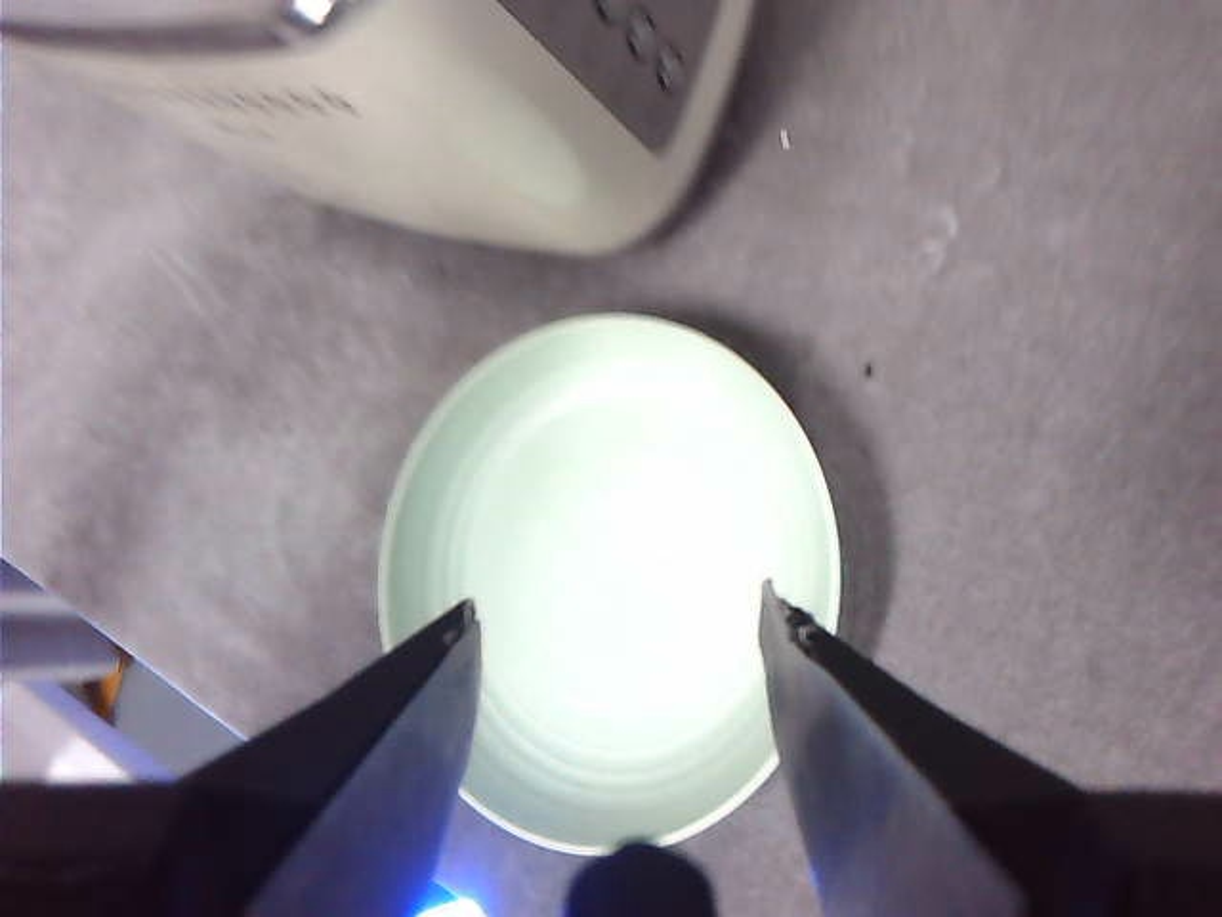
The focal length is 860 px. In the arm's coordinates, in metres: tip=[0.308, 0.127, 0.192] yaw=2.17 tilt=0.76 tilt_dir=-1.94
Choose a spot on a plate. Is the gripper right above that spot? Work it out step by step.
Plate: pixel (613, 438)
Spot straight below the gripper: (879, 646)
Gap right in the image ≈ -0.099 m
Gap up in the image ≈ 0.081 m
Image right, in the arm's axes = (cos(yaw), sin(yaw)) = (cos(2.17), sin(2.17)) = (-0.564, 0.826)
Image up, in the arm's axes = (-sin(yaw), cos(yaw)) = (-0.826, -0.564)
Move = gap right · image right + gap up · image up = -0.099 · (-0.564, 0.826) + 0.081 · (-0.826, -0.564) = (-0.011, -0.127) m
New position = tip + move = (0.308, 0.127) + (-0.011, -0.127) = (0.297, 0.000) m
Distance to move = √((-0.011)² + (-0.127)²) = 0.127 m
Lined up (within 0.02 m)? 0.127 ≥ 0.02, so no
